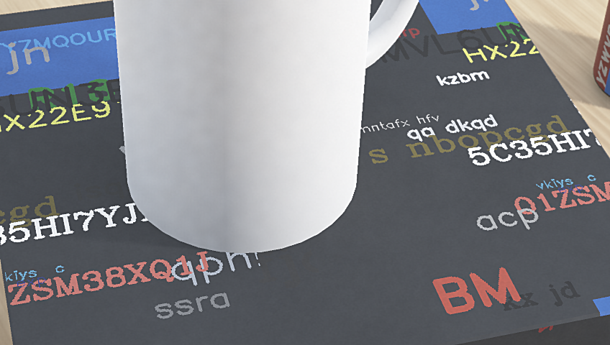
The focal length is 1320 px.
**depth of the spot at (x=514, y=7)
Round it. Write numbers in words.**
Seventy centimetres

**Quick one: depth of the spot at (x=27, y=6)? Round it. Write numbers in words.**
Sixty-nine centimetres

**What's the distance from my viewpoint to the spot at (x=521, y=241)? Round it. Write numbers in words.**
Thirty-eight centimetres

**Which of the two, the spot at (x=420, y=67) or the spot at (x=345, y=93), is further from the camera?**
The spot at (x=420, y=67)

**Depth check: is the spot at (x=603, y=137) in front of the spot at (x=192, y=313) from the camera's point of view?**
Nope

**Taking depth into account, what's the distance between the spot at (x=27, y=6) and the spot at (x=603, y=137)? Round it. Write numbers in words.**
Thirty centimetres

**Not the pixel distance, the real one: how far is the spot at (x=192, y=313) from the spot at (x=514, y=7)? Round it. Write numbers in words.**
Thirty-nine centimetres

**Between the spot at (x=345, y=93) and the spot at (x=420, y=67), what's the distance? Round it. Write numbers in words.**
Nine centimetres

